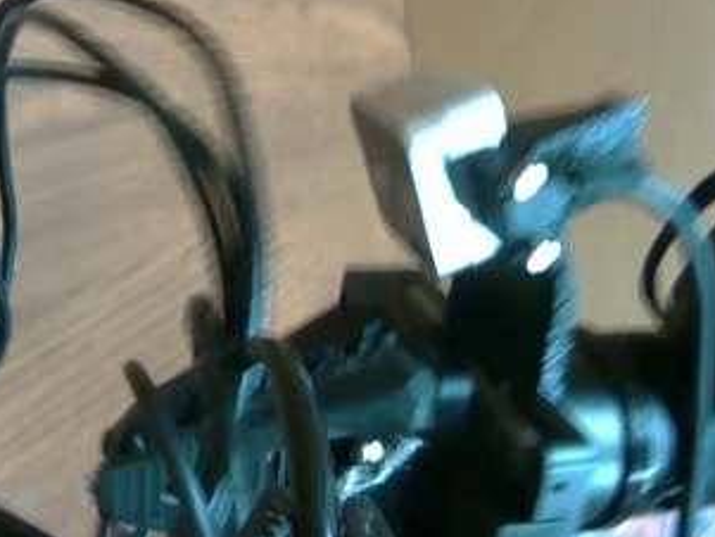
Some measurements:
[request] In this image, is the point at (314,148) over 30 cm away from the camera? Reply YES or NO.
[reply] YES.
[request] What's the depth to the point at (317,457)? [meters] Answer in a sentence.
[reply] In camera coordinates, the point at (317,457) has a depth of 0.09 m.
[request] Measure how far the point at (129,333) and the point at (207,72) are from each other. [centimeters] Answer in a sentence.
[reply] The Euclidean distance from the point at (129,333) to the point at (207,72) measures 20 cm.
